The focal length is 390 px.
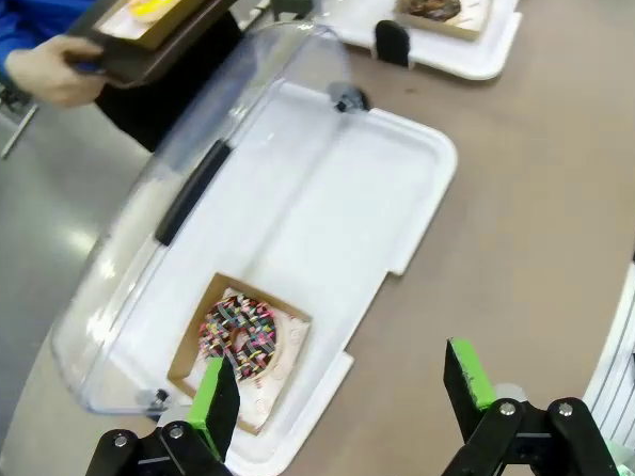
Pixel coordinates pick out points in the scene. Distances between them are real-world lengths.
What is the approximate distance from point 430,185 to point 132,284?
1.051ft

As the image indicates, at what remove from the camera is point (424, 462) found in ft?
1.14

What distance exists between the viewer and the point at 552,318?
0.36m

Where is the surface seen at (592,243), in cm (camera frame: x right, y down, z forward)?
(32.7, 0.7, 37.8)

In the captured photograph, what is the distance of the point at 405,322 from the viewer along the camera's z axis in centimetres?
40.1

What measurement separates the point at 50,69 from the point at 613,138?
72.6cm

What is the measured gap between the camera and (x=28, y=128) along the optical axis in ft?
7.46

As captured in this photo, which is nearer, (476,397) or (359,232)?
(476,397)

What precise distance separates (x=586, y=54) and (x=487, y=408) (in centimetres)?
62.8

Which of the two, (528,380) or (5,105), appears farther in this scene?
(5,105)

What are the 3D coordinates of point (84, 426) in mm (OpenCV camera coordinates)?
(-1063, 853, 1386)

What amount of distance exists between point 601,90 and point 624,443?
0.54 metres

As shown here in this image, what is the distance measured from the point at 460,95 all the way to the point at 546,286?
276 mm

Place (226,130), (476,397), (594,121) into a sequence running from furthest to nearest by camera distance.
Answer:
(594,121), (226,130), (476,397)

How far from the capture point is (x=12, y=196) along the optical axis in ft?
6.71

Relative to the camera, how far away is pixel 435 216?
43.2 cm

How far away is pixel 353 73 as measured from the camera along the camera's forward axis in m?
0.53

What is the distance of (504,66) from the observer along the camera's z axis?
1.575 ft

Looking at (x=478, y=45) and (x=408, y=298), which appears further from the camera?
(x=478, y=45)

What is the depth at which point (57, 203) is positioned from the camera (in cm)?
189.6

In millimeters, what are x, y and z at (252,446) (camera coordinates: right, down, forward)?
(-71, 224, 371)

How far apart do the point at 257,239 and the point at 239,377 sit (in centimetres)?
16.7

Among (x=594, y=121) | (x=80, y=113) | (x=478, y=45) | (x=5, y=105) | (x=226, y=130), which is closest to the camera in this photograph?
(x=226, y=130)
